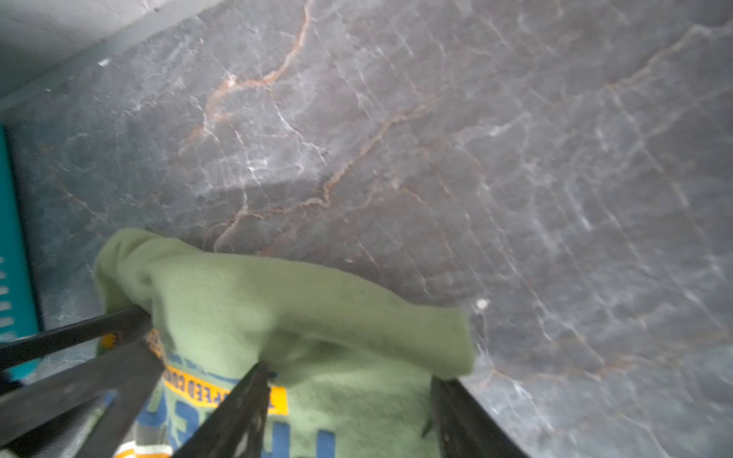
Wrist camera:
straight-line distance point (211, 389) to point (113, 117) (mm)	174
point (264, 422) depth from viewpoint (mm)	88
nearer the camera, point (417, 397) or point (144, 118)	point (417, 397)
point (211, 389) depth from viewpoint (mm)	99
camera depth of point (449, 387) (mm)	78
